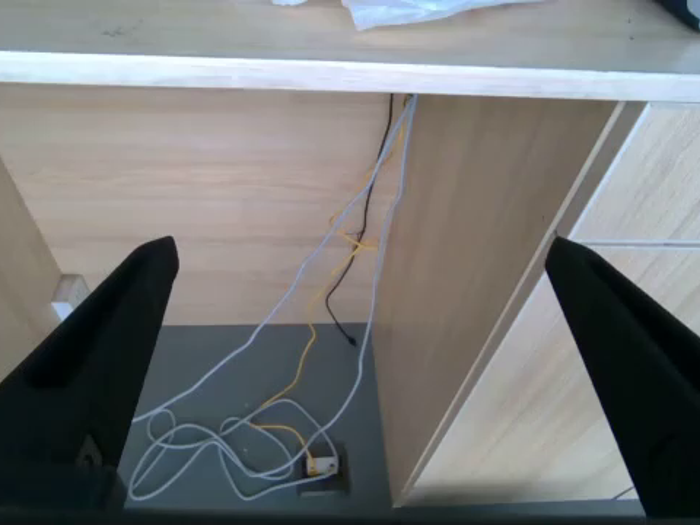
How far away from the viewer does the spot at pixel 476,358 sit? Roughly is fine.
Approx. 59 cm.
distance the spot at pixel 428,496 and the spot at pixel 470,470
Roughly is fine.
Approx. 15 cm.
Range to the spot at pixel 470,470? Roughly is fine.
Approx. 83 cm.
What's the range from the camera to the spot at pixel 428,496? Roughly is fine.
Approx. 93 cm.
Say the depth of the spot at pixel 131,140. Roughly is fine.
Approx. 89 cm.
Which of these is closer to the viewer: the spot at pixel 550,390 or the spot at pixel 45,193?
The spot at pixel 550,390.
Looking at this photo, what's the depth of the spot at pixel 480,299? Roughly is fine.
Approx. 58 cm.
